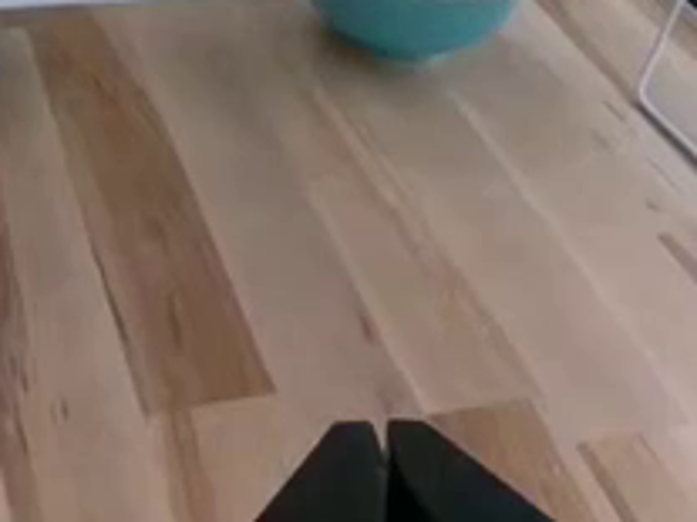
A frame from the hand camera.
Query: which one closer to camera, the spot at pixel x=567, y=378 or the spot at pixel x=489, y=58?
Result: The spot at pixel x=567, y=378.
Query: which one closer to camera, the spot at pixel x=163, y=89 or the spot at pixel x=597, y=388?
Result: The spot at pixel x=597, y=388.
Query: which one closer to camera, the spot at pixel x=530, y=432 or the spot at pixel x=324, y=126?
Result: The spot at pixel x=530, y=432.
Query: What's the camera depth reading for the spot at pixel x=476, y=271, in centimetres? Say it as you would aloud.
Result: Forty-one centimetres.
